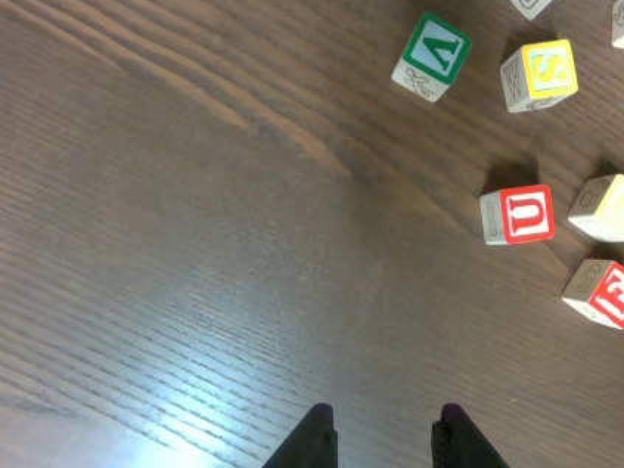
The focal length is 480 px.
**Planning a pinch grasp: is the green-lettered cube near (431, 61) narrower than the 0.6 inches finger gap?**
No.

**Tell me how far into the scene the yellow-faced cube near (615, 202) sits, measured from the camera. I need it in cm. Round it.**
27 centimeters.

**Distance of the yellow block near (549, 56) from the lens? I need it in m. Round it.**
0.26 meters.

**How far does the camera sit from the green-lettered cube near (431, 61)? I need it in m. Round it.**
0.25 meters.

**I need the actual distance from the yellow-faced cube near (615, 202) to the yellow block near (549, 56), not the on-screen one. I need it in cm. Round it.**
9 centimeters.

